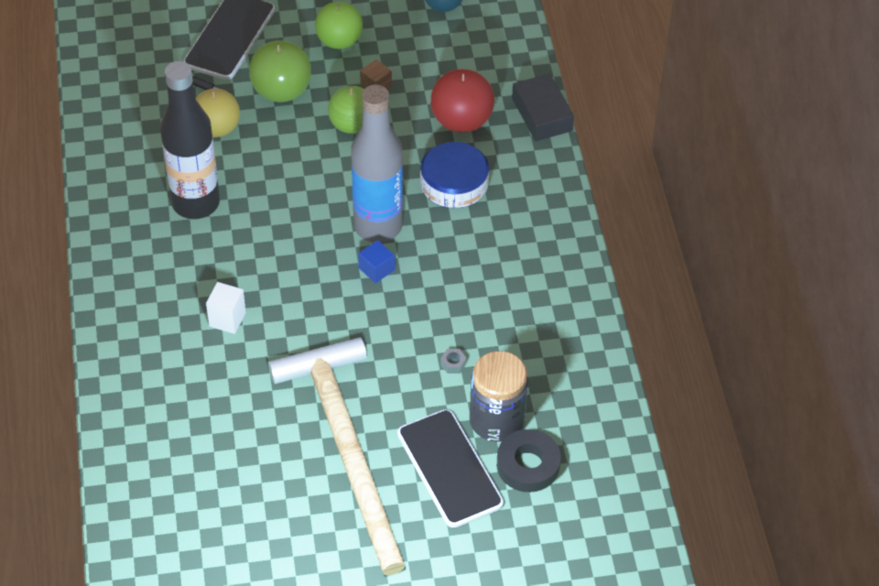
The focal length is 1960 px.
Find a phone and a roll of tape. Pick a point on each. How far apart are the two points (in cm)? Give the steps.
Phone: at (450, 468), depth ≈ 217.9 cm
Roll of tape: at (528, 475), depth ≈ 216.2 cm
Difference in the image plane ≈ 8.7 cm
Depth difference = 217.9 - 216.2 = 1.7 cm
Straight-line distance = √(difference in the image plane² + depth difference²) = √(8.7² + 1.7²) = 8.9 cm
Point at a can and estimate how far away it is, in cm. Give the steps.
Position in the image: (454, 175)
Opposite edges: (420, 174), (488, 174)
Size in pixels = 488 - 420 = 68 px
True size ≈ 8.3 cm
Distance = focal length · true size / size in pixels = 1960 · 8.3 / 68 = 239.2 cm
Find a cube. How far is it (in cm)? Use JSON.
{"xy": [375, 75], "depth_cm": 251.0}
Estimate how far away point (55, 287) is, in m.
3.436
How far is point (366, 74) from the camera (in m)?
2.511
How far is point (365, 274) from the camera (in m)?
2.350
